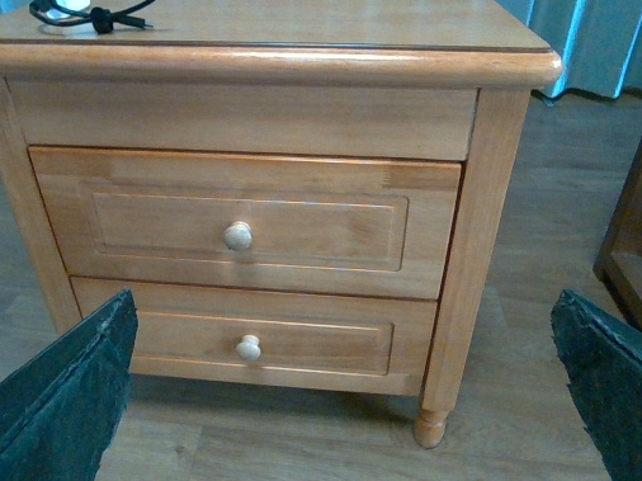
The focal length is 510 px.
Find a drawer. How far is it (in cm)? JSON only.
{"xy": [331, 226], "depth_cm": 44.3}
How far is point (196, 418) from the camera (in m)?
0.650
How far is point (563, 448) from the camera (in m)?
0.604
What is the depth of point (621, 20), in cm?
140.0
